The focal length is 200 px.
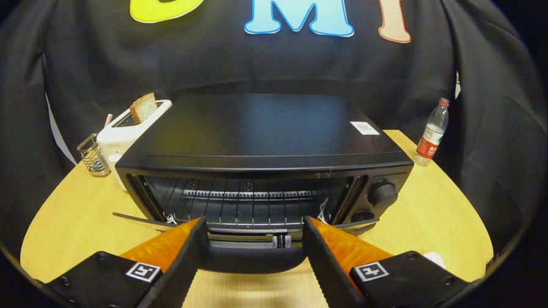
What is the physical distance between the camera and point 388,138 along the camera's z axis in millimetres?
214

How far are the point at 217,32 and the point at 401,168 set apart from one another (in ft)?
1.88

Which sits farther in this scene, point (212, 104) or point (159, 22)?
point (159, 22)

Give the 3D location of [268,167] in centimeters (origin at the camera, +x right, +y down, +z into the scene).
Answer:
(-0.4, 1.3, 16.4)

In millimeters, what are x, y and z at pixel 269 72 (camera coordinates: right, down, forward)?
(-11, -276, 537)

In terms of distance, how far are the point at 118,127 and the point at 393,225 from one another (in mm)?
577

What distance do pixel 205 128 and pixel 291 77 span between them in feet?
1.40

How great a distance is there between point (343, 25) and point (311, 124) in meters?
0.51

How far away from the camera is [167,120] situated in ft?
0.80

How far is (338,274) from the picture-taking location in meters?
0.07

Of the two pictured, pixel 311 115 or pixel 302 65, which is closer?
pixel 311 115

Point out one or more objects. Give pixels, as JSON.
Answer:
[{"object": "table", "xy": [65, 223]}, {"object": "toaster oven door handle", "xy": [254, 256]}]

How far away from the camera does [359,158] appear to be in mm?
179

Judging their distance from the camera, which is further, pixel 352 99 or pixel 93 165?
pixel 352 99

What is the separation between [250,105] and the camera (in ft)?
0.96

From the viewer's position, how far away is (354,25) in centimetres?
46.2

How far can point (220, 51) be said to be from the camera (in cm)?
47.7

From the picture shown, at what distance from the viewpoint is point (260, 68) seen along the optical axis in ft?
1.72
